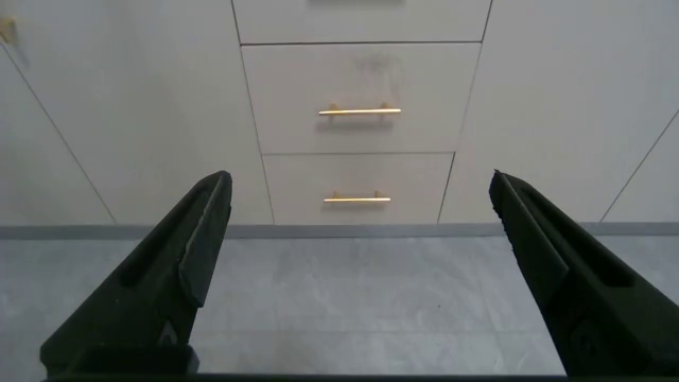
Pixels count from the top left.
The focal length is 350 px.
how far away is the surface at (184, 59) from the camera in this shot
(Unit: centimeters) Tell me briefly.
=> In camera coordinates, the surface at (184, 59) has a depth of 59.6 centimetres.
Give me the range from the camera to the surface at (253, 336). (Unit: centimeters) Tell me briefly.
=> From the viewpoint of this photo, the surface at (253, 336) is 71.1 centimetres away.
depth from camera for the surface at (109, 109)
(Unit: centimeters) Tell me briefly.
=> The depth of the surface at (109, 109) is 67.0 centimetres.
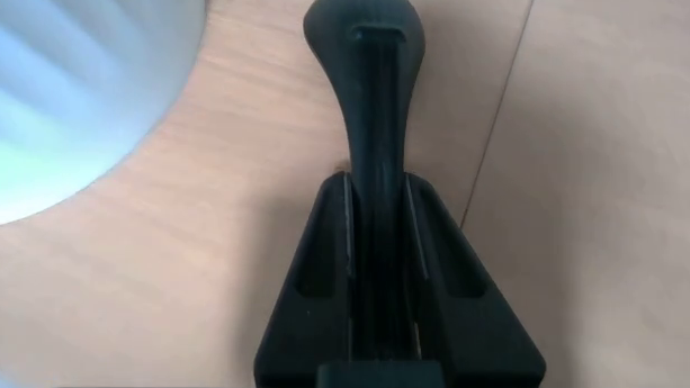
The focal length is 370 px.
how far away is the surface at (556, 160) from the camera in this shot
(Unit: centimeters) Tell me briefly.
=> In camera coordinates, the surface at (556, 160) has a depth of 13.0 centimetres.
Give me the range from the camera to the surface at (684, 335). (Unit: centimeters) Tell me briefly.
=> From the viewpoint of this photo, the surface at (684, 335) is 10.9 centimetres away.
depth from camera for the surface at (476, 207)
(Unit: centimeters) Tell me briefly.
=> The depth of the surface at (476, 207) is 12.7 centimetres.
